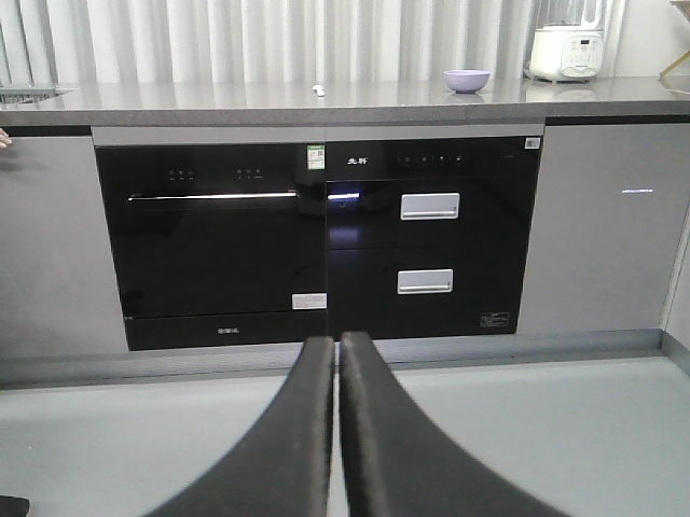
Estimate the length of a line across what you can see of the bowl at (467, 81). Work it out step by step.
True size ≈ 11.2 cm
Edges: (446, 81), (486, 81)
Size in the image = 486 - 446 = 40 px
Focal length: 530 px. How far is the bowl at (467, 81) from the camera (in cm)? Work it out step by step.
Distance from the camera = focal length * true size / size in the image = 530 * 11.2 / 40 = 148.4 cm
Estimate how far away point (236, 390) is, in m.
1.589
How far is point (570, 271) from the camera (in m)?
1.611
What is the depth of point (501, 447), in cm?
137.6
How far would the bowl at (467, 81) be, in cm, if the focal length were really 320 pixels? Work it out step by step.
Distance from the camera = focal length * true size / size in the image = 320 * 11.2 / 40 = 89.6 cm
